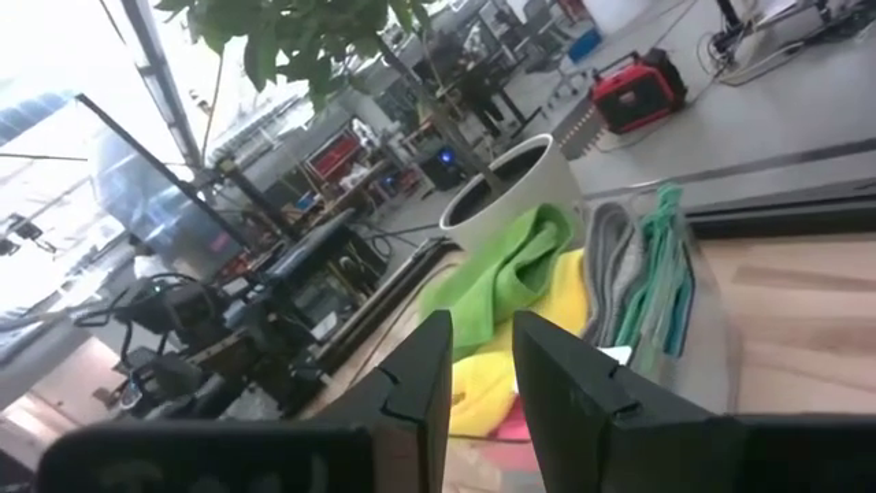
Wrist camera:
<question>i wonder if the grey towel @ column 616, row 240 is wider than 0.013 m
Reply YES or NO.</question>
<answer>YES</answer>
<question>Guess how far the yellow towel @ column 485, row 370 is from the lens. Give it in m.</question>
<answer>0.252 m</answer>
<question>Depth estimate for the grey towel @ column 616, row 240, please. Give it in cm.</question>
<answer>24.4 cm</answer>
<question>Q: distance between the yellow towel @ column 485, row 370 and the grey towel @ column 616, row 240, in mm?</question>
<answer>103 mm</answer>
